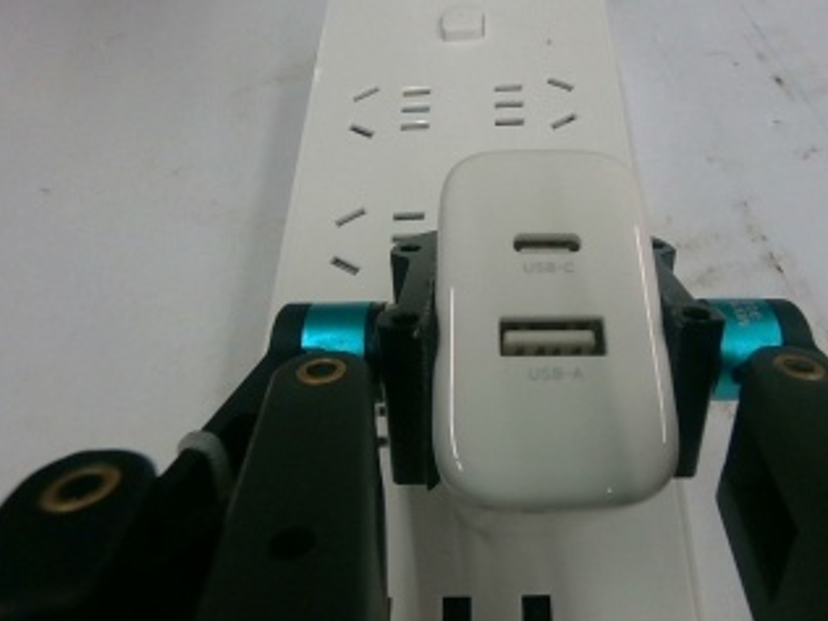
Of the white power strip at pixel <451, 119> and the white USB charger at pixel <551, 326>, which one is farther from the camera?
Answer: the white power strip
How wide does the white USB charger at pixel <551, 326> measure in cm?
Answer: 3.4 cm
